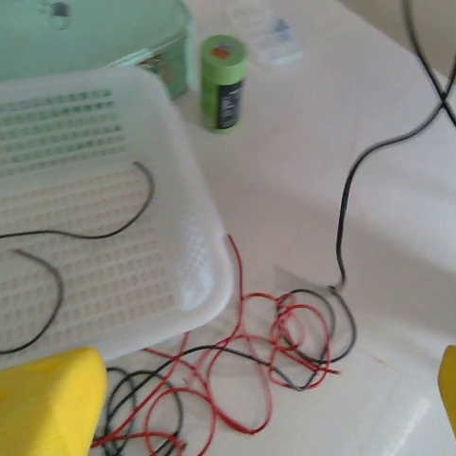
<question>If a curtain were drawn across the photo starting from the right edge, would the white basket at pixel (50, 144) be hidden before the centre is?</question>
<answer>no</answer>
<question>To hold on to the part of the white basket at pixel (50, 144) with a single half-width crop, which side should I cut away, left or right?</question>
<answer>right</answer>
